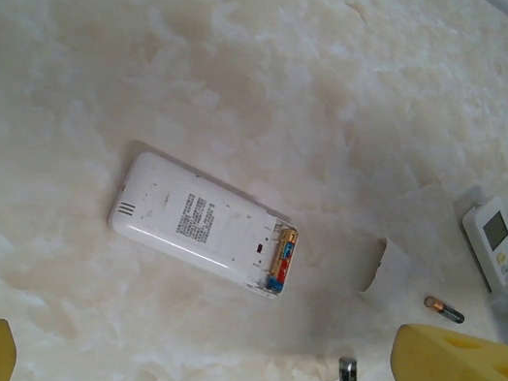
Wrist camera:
Q1. how far do the fingers have to go forward to get to the white remote control @ column 197, row 220
(Unit: centimeters) Answer in JSON.
A1. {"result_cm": 13.6}

Q2. How far left or right of the fingertips is the white remote control @ column 197, row 220? (Unit: centimeters) Answer in JSON. Count right as positive.
A2. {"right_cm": -0.4}

